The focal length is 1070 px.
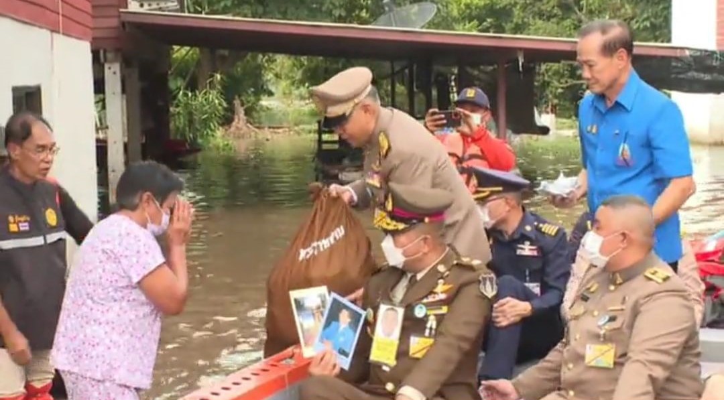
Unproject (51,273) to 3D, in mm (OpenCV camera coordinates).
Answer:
(-1332, 316, 4598)

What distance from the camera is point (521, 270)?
15.1 ft

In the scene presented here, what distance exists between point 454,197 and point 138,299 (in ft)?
4.18

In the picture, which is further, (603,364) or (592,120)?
(592,120)

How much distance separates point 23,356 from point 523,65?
56.1ft

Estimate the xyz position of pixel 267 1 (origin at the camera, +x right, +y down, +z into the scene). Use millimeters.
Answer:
(-2423, -5085, 27391)

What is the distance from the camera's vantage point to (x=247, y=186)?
1942cm

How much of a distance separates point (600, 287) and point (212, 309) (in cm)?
586

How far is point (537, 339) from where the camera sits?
462 cm

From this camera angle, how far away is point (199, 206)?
53.7 feet

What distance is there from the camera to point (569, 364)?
3.70 meters

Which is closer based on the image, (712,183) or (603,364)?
(603,364)

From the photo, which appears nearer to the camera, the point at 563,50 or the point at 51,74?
the point at 51,74

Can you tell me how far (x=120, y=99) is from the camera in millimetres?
15875

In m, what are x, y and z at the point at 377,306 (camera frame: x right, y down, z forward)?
(0.06, 0.40, 4.02)

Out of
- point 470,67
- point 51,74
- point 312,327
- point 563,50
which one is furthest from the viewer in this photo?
point 470,67

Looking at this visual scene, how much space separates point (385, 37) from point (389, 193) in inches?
476

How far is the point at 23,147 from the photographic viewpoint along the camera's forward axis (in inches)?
177

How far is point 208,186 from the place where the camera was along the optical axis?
19516 millimetres

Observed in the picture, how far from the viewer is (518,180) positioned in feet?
15.1

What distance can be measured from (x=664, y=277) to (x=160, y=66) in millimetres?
20011

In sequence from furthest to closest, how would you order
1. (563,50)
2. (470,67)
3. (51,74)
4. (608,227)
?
1. (470,67)
2. (563,50)
3. (51,74)
4. (608,227)

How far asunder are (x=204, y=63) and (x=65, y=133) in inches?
803
